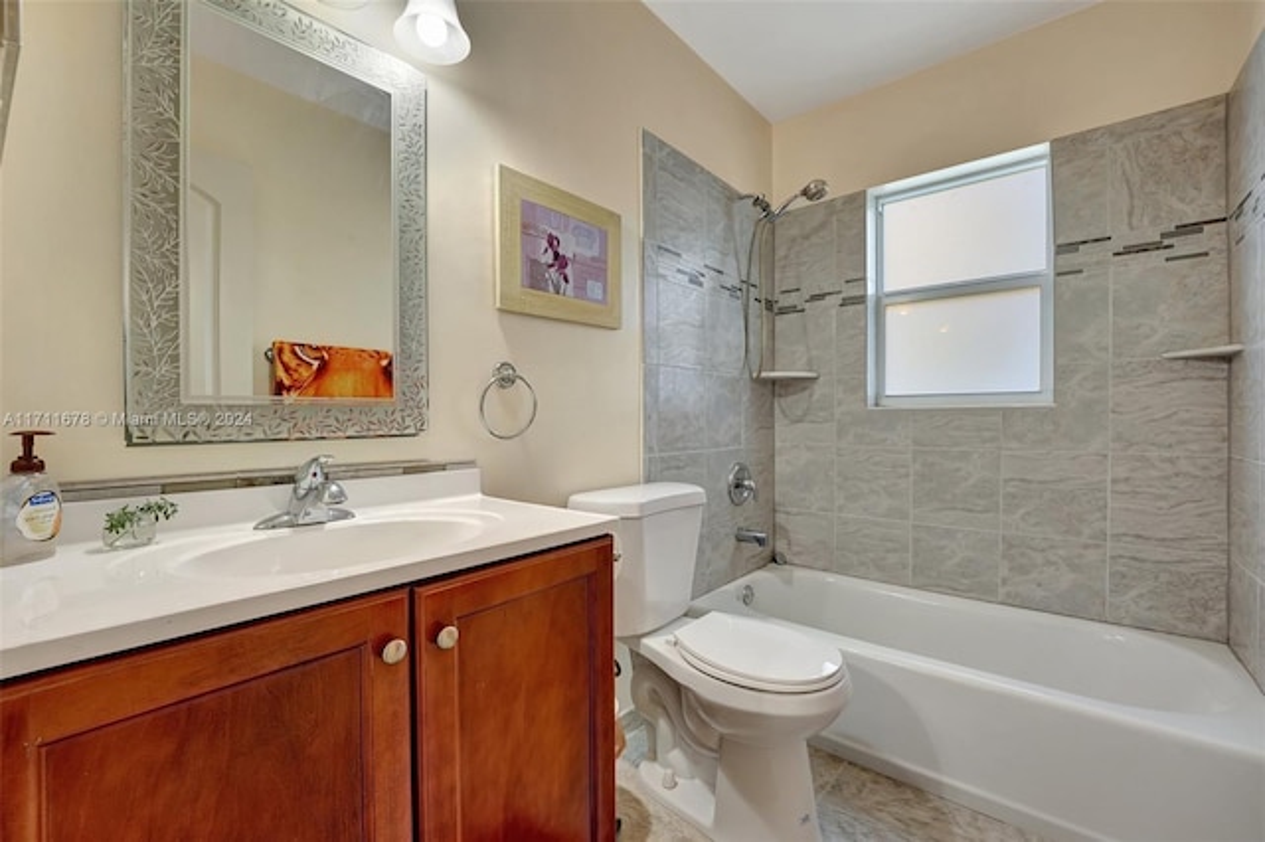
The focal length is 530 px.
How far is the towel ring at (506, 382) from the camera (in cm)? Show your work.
Opposite edges: (507, 361), (507, 441)
Physical size ≈ 21.7 cm
Apparent size = 441 - 361 = 80 px
Depth = focal length × physical size / apparent size = 530 × 21.7 / 80 = 143.8 cm
